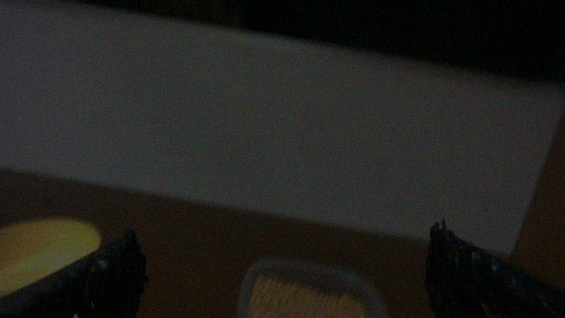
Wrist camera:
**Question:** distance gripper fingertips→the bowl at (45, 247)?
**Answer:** 361 mm

